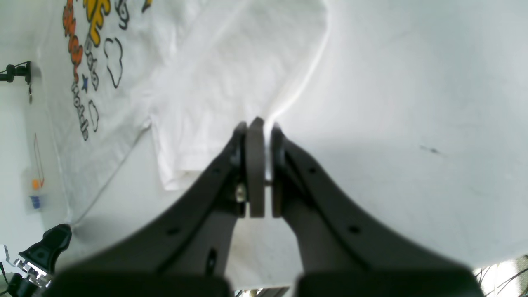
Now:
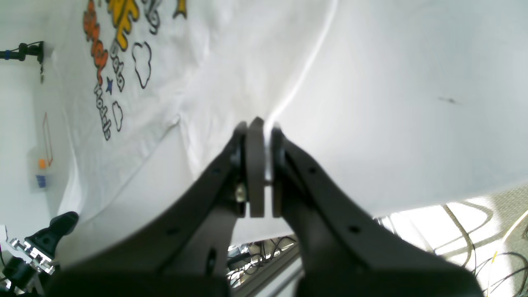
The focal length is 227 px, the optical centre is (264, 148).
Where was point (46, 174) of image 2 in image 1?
[40, 195]
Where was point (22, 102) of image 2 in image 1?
[16, 123]
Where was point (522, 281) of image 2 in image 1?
out of view
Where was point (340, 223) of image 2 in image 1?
on the gripper
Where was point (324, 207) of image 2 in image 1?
on the gripper
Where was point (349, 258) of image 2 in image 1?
on the gripper
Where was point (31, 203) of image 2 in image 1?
[26, 224]
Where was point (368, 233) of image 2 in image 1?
on the gripper
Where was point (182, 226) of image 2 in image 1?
on the gripper
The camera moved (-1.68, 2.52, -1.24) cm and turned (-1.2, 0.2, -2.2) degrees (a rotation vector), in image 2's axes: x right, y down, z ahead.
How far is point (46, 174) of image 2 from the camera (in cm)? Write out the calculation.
In image 1: (40, 195)
Lens distortion: small
With the camera's turn undone = (40, 195) rotated by (1.2, -0.2, 2.2) degrees = (38, 182)
Shift in x = 38 - 46 = -8 px, too small to triangulate
Depth: about 82.5 cm
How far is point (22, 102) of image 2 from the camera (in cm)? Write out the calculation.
In image 1: (16, 123)
Lens distortion: too large to triangulate
Depth: about 88.5 cm
